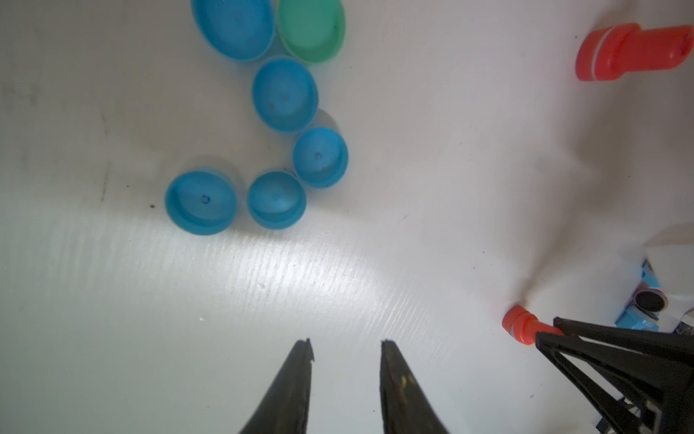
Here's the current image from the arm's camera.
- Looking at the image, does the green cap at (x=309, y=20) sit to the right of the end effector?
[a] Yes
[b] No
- [b]
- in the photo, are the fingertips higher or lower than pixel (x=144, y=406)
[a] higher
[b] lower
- [a]
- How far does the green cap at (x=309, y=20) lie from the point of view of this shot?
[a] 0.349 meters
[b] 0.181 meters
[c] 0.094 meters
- [c]
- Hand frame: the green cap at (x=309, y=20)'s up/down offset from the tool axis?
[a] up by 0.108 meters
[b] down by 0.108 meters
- [a]
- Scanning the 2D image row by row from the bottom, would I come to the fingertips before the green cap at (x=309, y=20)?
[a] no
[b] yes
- [b]
